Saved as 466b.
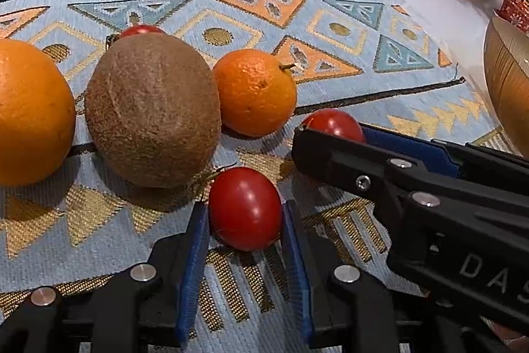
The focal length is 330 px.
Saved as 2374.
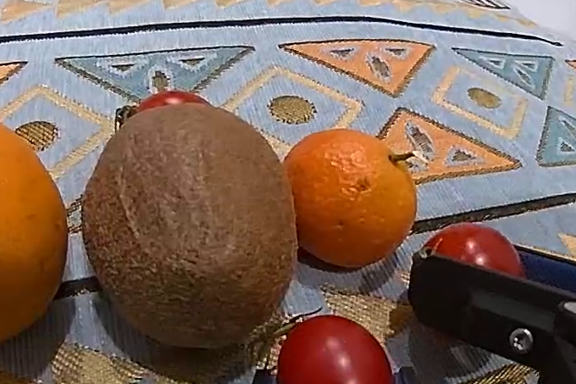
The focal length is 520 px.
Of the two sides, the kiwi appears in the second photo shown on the left.
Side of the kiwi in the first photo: left.
